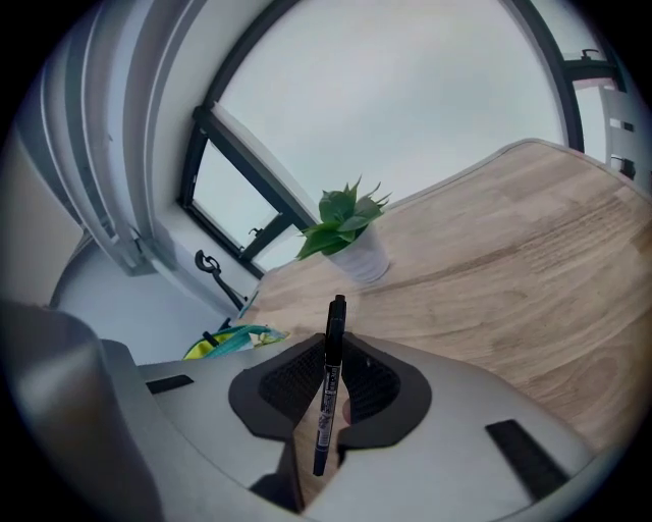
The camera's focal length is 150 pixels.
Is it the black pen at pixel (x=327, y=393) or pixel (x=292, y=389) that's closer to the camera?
Pixel (x=292, y=389) is closest.
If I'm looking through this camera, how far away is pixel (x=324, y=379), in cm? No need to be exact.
Somewhere near 10 cm.
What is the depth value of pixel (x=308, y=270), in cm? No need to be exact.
Pixel (x=308, y=270) sits about 51 cm away.
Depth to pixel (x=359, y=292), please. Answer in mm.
It's about 281 mm away.
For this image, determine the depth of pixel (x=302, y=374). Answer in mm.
The camera is 80 mm from pixel (x=302, y=374).
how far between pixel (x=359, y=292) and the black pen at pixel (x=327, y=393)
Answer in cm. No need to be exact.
Around 20 cm.
